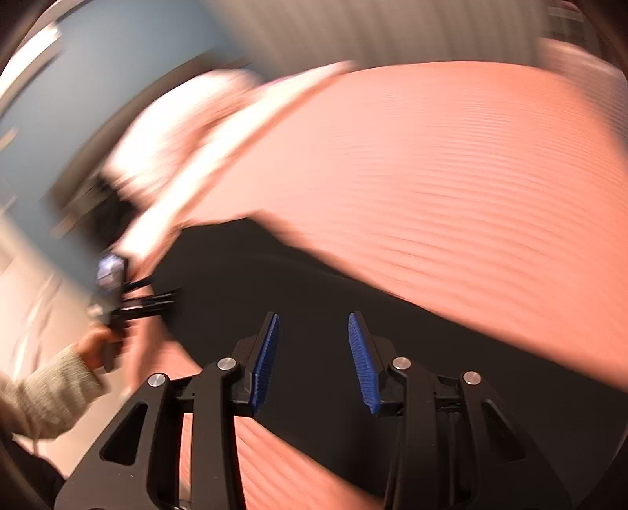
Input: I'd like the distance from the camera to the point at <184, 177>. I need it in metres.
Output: 0.76 m
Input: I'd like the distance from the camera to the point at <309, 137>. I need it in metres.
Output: 0.60 m
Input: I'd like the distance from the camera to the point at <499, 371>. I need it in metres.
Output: 0.16 m
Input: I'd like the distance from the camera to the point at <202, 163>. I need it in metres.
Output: 0.75 m
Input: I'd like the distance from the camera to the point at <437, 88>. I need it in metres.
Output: 0.52 m
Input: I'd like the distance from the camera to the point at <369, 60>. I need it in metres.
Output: 1.18 m
